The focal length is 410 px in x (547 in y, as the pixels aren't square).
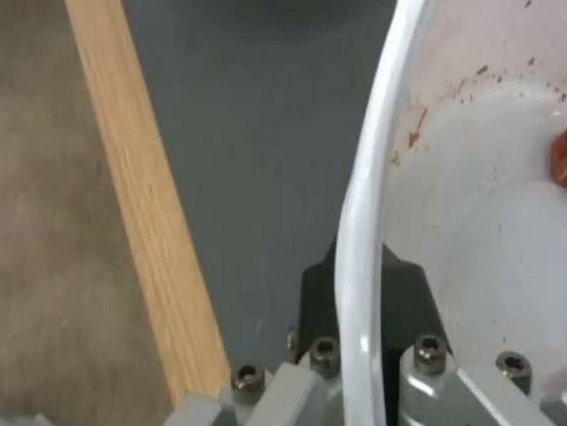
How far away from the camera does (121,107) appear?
0.273 meters

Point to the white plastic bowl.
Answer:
(538,24)

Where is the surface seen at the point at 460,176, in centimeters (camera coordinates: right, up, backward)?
(8.0, 1.2, -17.5)

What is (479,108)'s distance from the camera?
174 mm

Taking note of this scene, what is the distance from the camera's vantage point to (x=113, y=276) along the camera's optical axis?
41.40 inches

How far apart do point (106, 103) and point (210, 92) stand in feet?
0.222

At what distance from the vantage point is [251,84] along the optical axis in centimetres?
26.9

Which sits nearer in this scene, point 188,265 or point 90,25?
point 188,265

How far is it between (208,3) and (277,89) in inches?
2.79

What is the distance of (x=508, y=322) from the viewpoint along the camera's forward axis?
17.0 centimetres

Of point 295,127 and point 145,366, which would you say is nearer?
point 295,127

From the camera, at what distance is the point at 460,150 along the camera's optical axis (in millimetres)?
174

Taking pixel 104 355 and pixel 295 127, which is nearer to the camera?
pixel 295 127

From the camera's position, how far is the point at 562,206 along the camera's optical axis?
0.179 metres

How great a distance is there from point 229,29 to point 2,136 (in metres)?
1.108

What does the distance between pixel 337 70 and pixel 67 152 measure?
41.35 inches

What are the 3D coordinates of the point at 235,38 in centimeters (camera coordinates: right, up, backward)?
(-3.2, 8.8, -27.8)

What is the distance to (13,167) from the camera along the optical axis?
111.3cm
